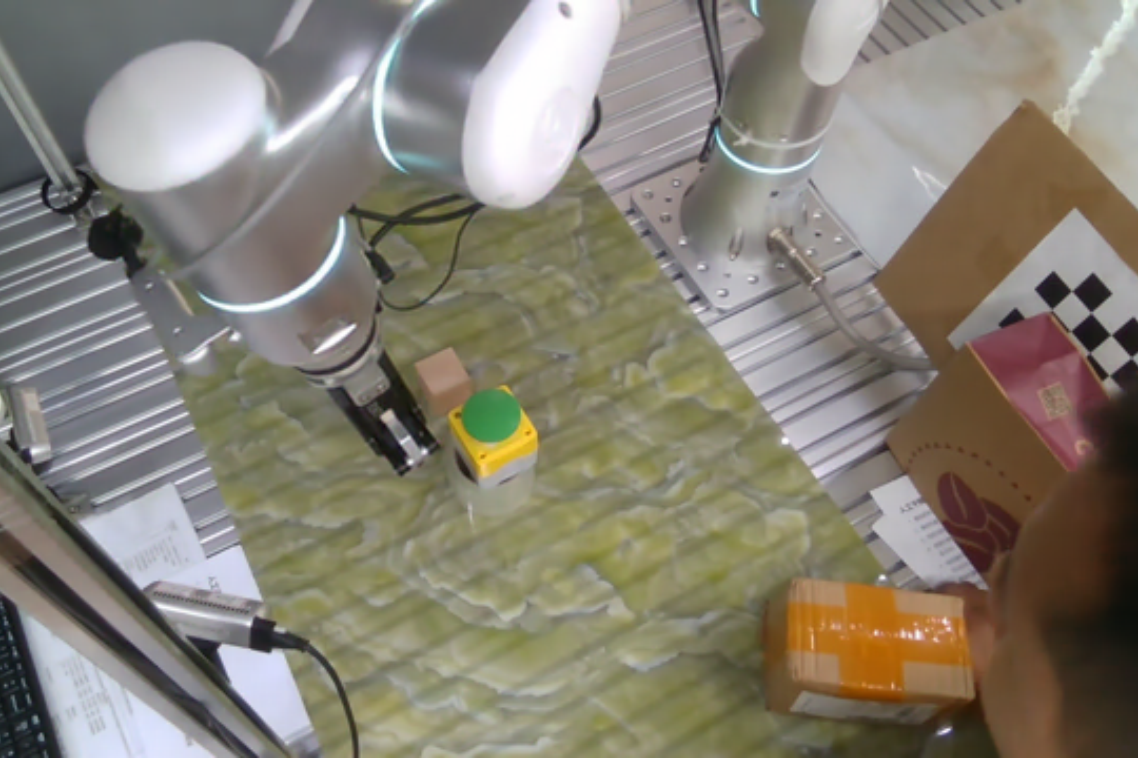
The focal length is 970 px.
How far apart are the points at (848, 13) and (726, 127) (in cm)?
21.7
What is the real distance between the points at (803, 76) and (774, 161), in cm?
12.4
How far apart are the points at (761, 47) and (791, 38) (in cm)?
4.9
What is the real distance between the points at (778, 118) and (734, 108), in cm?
5.5
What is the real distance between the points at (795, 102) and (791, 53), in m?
0.063
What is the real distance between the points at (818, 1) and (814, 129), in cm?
18.6
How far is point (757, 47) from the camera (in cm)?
101.0
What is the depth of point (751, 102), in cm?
104.8
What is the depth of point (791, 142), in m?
1.073
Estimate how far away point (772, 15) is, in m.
0.953
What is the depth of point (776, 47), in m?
0.982
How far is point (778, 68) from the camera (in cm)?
99.7
